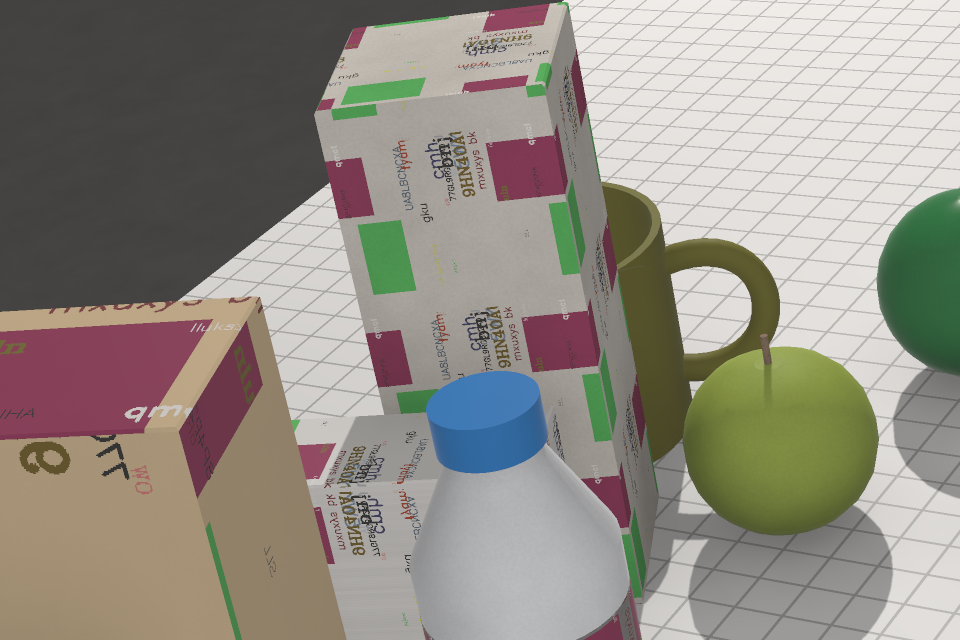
farther object (the spot at <543, 368> | the spot at <18, 241>) = spot at <18, 241>
depth at the spot at <341, 606> (inches) = 33.3
the spot at <369, 156> minus the bottle at <514, 527> depth (inches) = 4.5
depth of the box at <489, 233> (inches) = 32.8
depth to the spot at <590, 107> (inches) = 49.4
real distance the bottle at <514, 527> to the spot at <543, 368> (inches) = 5.8
line length the box at <489, 233> to the spot at <18, 241> (inches) = 93.0
the spot at <341, 606> to the spot at <827, 296> dist (inches) = 11.4
